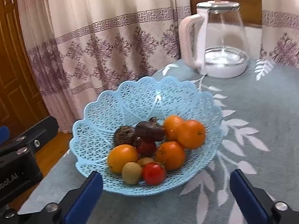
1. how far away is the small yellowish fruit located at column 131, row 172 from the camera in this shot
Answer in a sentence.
The distance between the camera and the small yellowish fruit located at column 131, row 172 comes out to 19 centimeters.
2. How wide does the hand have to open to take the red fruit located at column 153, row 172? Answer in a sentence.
The red fruit located at column 153, row 172 measures 3 centimeters across.
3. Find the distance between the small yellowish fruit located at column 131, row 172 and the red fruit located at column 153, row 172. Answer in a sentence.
distance from the small yellowish fruit located at column 131, row 172 to the red fruit located at column 153, row 172 is roughly 3 centimeters
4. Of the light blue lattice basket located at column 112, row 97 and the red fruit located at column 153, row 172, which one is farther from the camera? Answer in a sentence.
Of the red fruit located at column 153, row 172 and the light blue lattice basket located at column 112, row 97, the one sitting further away is the light blue lattice basket.
